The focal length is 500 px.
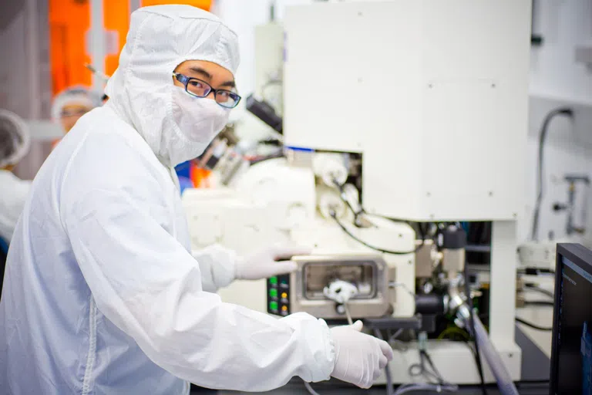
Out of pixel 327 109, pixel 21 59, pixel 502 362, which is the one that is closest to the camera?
pixel 502 362

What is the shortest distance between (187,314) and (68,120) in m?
2.05

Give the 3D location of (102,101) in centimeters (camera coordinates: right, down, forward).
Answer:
(-78, -38, 202)

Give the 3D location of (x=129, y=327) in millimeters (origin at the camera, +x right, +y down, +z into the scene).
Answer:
(-252, 196, 763)

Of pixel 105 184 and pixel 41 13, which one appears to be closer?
pixel 105 184

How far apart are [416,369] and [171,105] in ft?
3.36

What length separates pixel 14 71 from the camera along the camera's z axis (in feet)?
11.9

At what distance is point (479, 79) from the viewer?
138cm

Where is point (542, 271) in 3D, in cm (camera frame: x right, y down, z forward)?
(101, 30, 206)

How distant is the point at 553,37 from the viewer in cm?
267

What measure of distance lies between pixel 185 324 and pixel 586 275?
572 millimetres

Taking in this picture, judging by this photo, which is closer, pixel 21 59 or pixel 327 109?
pixel 327 109

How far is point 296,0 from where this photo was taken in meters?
3.21

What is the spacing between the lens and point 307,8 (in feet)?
5.39

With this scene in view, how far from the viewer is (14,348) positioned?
90 centimetres

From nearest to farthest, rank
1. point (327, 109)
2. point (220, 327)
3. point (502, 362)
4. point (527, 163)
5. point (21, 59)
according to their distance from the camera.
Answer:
1. point (220, 327)
2. point (502, 362)
3. point (327, 109)
4. point (527, 163)
5. point (21, 59)

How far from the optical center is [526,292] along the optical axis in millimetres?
2008

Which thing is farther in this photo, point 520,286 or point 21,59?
point 21,59

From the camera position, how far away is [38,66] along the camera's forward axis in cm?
369

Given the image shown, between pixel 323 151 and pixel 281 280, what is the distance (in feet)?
1.85

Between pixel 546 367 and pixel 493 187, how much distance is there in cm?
54

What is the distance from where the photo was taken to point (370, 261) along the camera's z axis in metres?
1.30

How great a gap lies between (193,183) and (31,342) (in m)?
2.25
